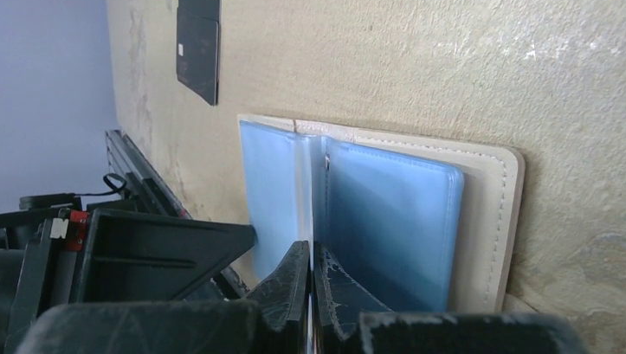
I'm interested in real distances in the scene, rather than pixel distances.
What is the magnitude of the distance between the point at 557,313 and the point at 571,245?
0.061 ft

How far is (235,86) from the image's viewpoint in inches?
9.19

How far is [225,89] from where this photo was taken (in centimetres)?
24.6

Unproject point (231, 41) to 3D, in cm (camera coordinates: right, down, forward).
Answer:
(-4.9, -8.2, 23.0)

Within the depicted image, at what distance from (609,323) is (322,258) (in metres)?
0.073

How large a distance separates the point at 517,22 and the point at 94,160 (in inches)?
29.71

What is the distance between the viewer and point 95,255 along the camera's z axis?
17.8 centimetres

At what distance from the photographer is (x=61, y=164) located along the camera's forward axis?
666mm

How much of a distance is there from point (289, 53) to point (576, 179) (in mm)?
132

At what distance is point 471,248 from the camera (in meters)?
0.110

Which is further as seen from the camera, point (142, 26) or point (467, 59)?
point (142, 26)

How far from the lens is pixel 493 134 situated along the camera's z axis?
10.2 centimetres

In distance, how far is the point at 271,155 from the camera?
0.184m

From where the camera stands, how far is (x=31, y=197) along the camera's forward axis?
1.315 feet

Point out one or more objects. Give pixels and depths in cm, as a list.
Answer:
- card holder [490, 232]: 10.4 cm

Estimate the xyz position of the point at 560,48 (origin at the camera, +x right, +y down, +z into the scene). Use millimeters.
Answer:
(57, -30, 86)

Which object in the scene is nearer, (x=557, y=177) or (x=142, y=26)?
(x=557, y=177)

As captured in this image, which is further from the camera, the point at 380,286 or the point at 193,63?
the point at 193,63
